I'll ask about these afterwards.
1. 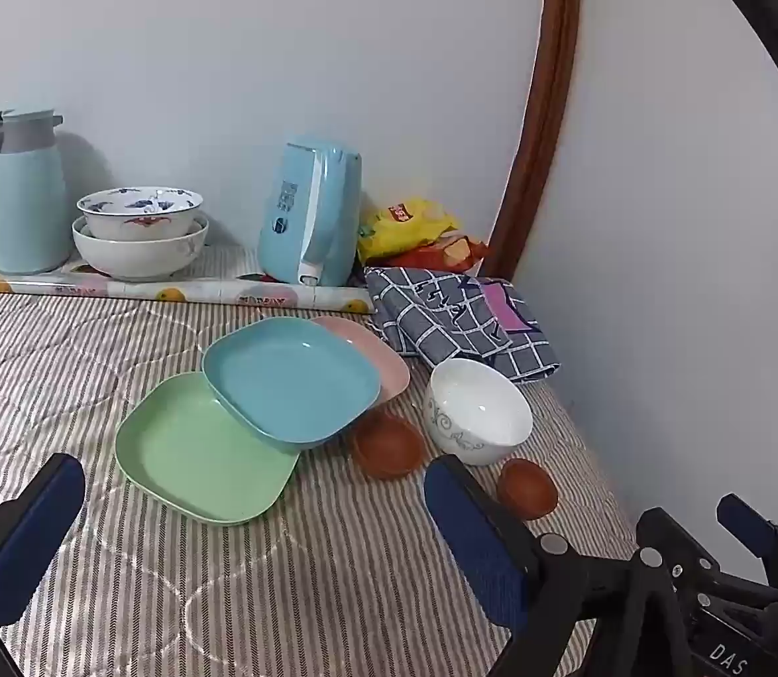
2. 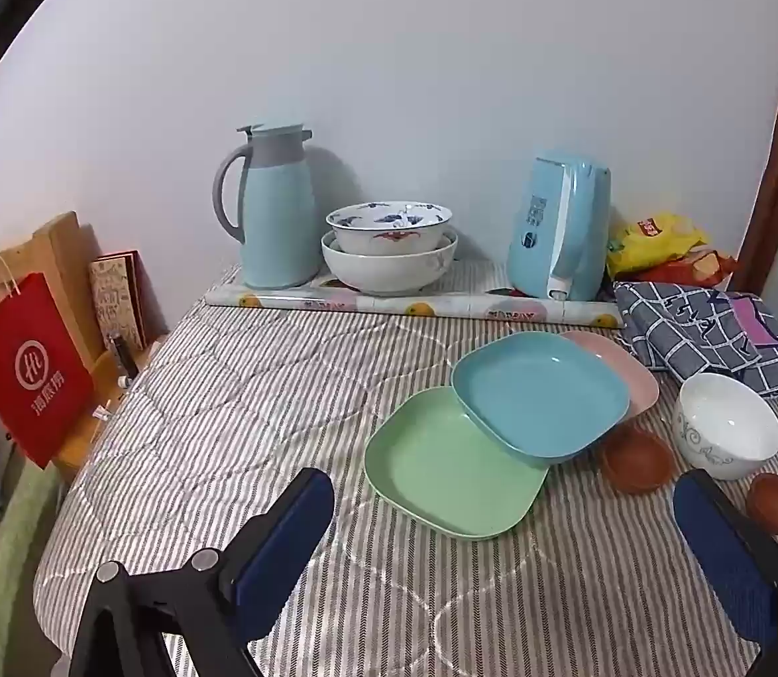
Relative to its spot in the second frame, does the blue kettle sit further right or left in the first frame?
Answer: left
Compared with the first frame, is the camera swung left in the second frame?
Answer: yes
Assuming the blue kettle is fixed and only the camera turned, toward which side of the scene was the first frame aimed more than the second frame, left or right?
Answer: right
